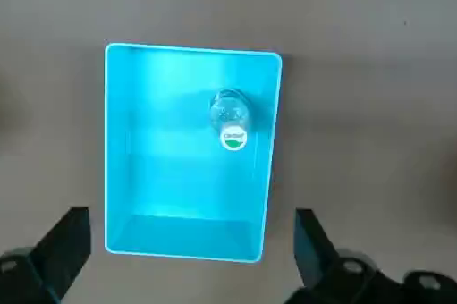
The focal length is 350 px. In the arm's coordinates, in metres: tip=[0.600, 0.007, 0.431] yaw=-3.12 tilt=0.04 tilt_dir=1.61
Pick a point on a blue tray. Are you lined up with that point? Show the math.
Blue tray: pixel (126, 149)
Spot straight below the gripper: (211, 89)
Error right in the picture ≈ -0.143 m
Error up in the picture ≈ -0.099 m
Picture right, in the arm's axes = (cos(yaw), sin(yaw)) = (cos(-3.12), sin(-3.12)) = (-1.000, -0.022)
Picture up, in the arm's axes = (-sin(yaw), cos(yaw)) = (0.022, -1.000)
Move = error right × picture right + error up × picture up = -0.143 × (-1.000, -0.022) + (-0.099) × (0.022, -1.000) = (0.141, 0.102) m
New position = tip + move = (0.600, 0.007) + (0.141, 0.102) = (0.741, 0.109) m
Length of the move = √(0.141² + 0.102²) = 0.174 m
Lined up (within 0.02 m)? 0.174 ≥ 0.02, so no
